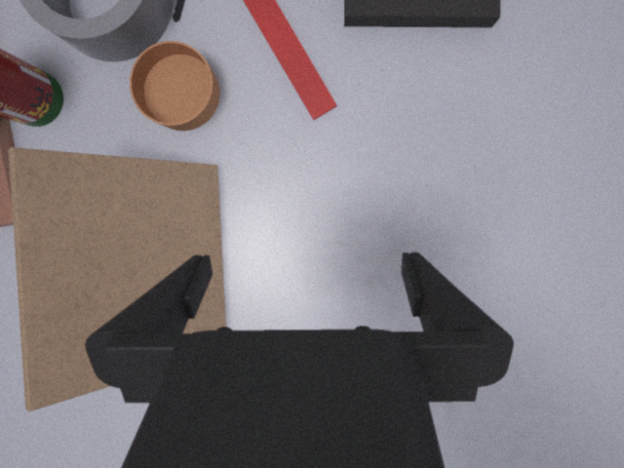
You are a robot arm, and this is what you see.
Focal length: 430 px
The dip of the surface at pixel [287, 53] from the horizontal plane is 0°.
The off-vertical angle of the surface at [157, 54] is 3°.
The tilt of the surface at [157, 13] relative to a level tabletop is 90°.
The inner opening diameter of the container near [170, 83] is 6.3 centimetres.
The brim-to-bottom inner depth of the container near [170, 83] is 2.1 centimetres.
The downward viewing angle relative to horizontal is 87°.
